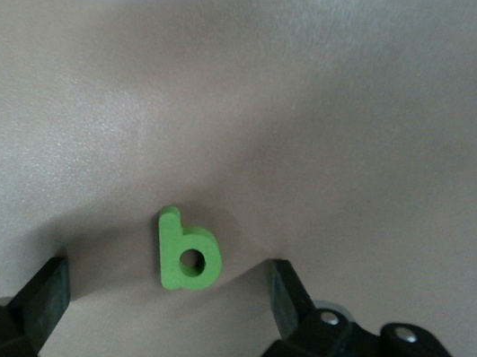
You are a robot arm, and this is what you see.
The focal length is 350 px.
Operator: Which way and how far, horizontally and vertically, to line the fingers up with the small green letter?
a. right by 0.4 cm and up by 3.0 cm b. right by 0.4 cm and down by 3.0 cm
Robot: a.
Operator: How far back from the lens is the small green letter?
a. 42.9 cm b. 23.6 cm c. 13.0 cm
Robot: c.
